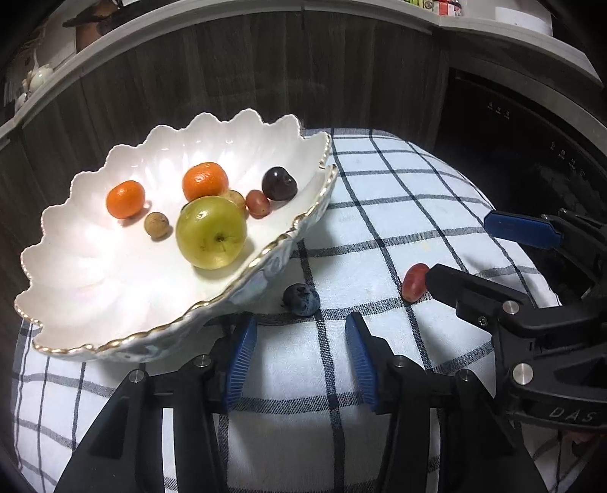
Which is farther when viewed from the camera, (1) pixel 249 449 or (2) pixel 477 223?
(2) pixel 477 223

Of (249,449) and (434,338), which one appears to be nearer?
(249,449)

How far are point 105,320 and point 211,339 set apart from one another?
8.3cm

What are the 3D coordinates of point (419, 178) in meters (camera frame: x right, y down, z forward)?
(0.139, -0.094, 0.237)

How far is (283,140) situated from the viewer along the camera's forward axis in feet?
0.654

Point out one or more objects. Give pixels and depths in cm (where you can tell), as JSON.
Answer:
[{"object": "green apple", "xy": [211, 232], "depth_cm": 12.9}, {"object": "black appliance", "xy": [524, 152]}, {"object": "white scalloped bowl", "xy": [95, 266]}, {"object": "dark cherry", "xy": [280, 184], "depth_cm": 17.1}, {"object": "red grape", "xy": [415, 283], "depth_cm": 13.5}, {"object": "blueberry", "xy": [302, 300], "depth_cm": 13.2}]

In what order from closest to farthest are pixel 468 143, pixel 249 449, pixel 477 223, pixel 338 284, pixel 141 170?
pixel 249 449, pixel 338 284, pixel 477 223, pixel 141 170, pixel 468 143

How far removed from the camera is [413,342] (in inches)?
4.79

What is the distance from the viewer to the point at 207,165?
185 mm

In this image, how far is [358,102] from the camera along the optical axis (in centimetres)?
49.7

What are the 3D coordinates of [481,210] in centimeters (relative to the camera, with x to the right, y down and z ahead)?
(19.9, -5.3, 19.7)

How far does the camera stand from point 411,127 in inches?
22.09

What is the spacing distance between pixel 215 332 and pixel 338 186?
177mm

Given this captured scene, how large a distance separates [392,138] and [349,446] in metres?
0.381

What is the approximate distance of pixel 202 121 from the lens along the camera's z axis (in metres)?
0.228

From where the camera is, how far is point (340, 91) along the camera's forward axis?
0.472 meters

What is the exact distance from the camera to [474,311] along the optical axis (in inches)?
2.71

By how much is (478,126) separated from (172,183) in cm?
63.9
